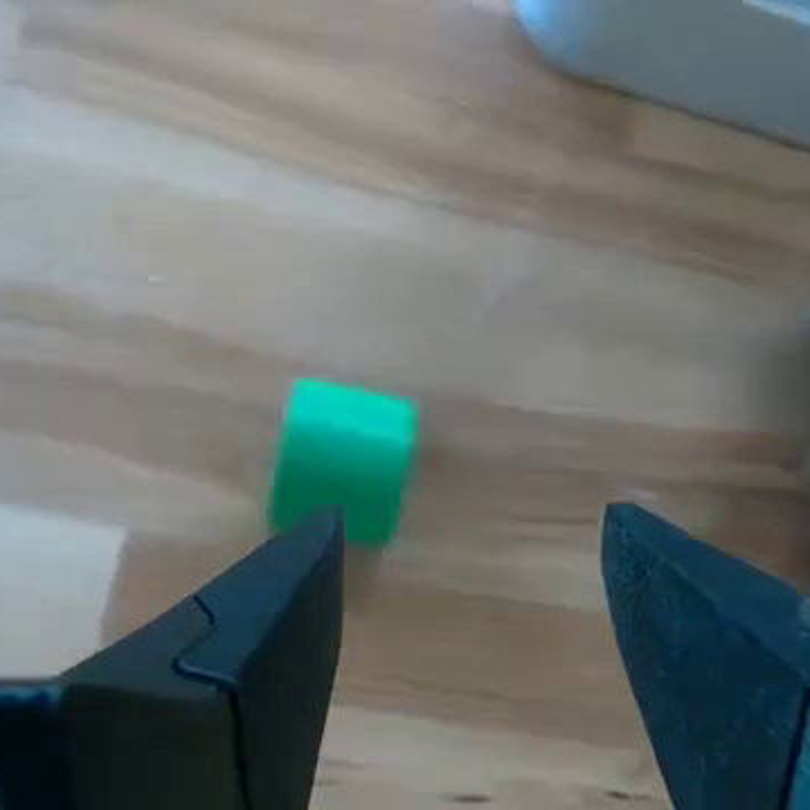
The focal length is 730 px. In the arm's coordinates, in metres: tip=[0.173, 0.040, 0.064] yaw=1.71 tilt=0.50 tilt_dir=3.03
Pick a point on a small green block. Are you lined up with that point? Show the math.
Small green block: at (345, 460)
Going straight down, the gripper lands at: (413, 515)
Error right in the image ≈ -0.019 m
Error up in the image ≈ 0.013 m
Image right, in the arm's axes = (cos(yaw), sin(yaw)) = (cos(1.71), sin(1.71)) = (-0.139, 0.990)
Image up, in the arm's axes = (-sin(yaw), cos(yaw)) = (-0.990, -0.139)
Move = error right · image right + error up · image up = -0.019 · (-0.139, 0.990) + 0.013 · (-0.990, -0.139) = (-0.010, -0.021) m
New position = tip + move = (0.173, 0.040) + (-0.010, -0.021) = (0.163, 0.019) m
Distance to move = √((-0.010)² + (-0.021)²) = 0.023 m
Lined up (within 0.02 m)? 0.023 ≥ 0.02, so no
